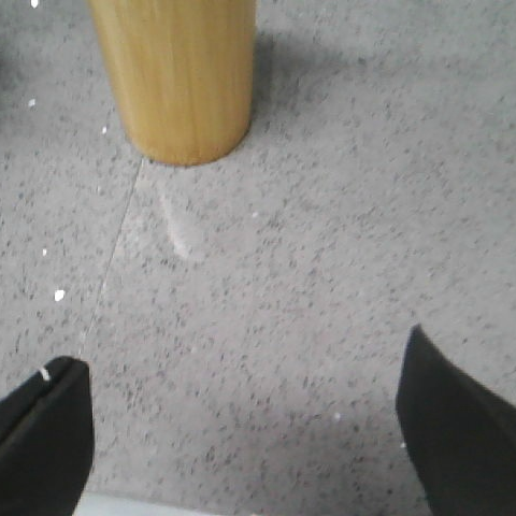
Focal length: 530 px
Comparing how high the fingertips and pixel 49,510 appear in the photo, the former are higher.
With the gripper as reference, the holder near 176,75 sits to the left.
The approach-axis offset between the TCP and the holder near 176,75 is 17 centimeters.
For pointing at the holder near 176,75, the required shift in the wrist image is up.
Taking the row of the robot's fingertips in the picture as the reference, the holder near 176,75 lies above it.
